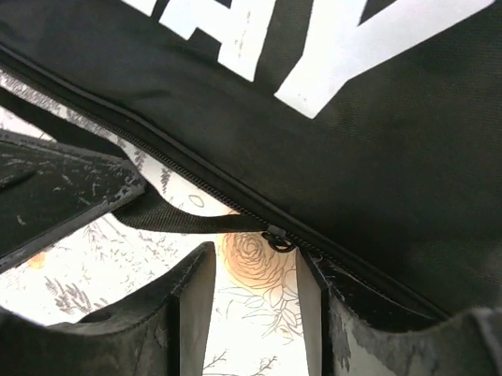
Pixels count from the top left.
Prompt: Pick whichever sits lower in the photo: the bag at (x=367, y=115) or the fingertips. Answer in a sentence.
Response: The fingertips are lower in the photo.

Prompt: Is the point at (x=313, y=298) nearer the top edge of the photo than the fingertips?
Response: No.

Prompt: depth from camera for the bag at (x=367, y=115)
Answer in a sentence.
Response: Relative to the camera, the bag at (x=367, y=115) sits at a depth of 13 centimeters.

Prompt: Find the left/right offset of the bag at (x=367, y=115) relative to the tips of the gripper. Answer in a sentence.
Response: The horizontal offset in the image from the tool tip to the bag at (x=367, y=115) is 4 centimeters to the right.

